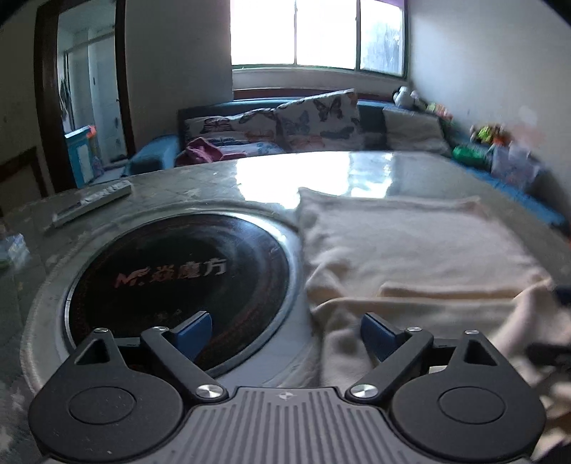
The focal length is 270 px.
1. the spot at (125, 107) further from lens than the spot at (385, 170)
Yes
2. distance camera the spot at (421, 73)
220.9 cm
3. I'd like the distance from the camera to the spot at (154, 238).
28.3 cm
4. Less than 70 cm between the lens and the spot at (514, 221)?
Yes
